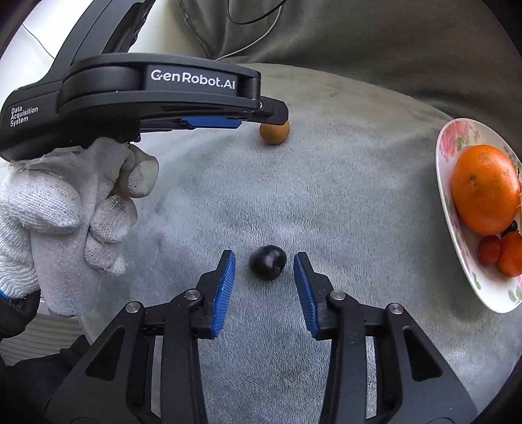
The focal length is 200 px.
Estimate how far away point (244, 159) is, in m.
0.181
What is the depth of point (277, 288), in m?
0.128
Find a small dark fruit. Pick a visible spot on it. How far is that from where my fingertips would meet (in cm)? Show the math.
Where the fingertips would meet: at (263, 261), depth ≈ 12.9 cm
Small dark fruit: at (268, 262), depth ≈ 12.1 cm
Ahead = object depth − fingertip depth = 12.1 − 12.9 = -0.8 cm
Right of the fingertips ≈ 0.2 cm
Down from the fingertips ≈ -0.2 cm
Total distance = √(ahead² + right² + down²) = √((-0.8)² + 0.2² + (-0.2)²) = 0.8 cm
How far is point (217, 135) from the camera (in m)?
0.204
